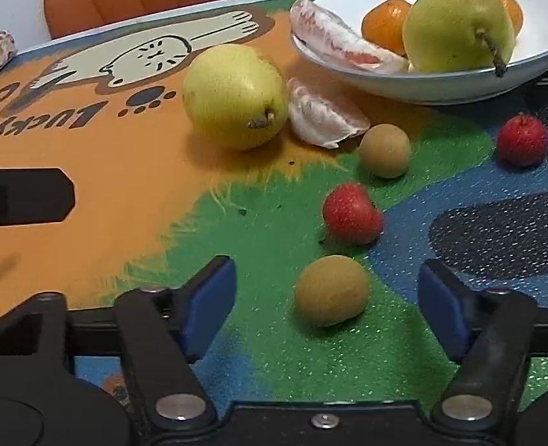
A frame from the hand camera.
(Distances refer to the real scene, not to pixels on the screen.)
The spot at x=193, y=24 lies at a distance from the spot at x=539, y=231 of about 18.1 inches.
From where the picture was taken, the spot at x=438, y=316 is about 4.4 inches away.
The spot at x=487, y=136 and the spot at x=135, y=63 differ in depth, and the closer of them is the spot at x=487, y=136.
